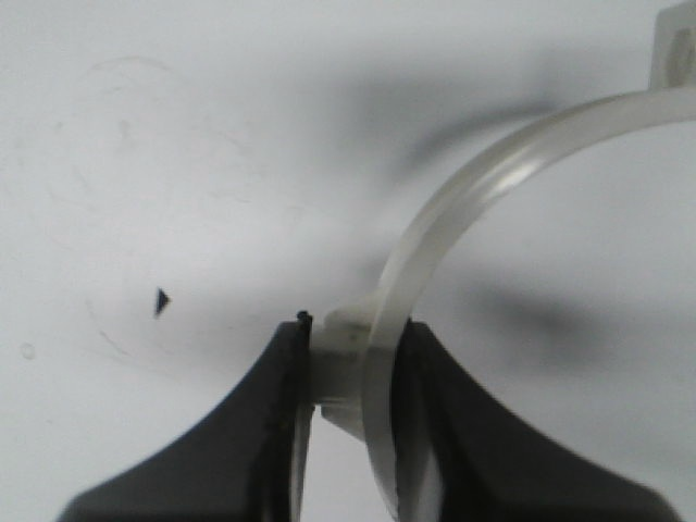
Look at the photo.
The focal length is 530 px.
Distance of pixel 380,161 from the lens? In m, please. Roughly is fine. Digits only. 0.17
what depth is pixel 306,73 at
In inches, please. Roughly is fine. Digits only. 7
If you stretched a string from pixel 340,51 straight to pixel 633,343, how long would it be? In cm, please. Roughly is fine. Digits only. 13
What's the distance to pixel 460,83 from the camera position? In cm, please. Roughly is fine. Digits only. 16
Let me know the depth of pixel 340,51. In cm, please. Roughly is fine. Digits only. 17
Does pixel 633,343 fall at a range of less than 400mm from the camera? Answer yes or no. yes
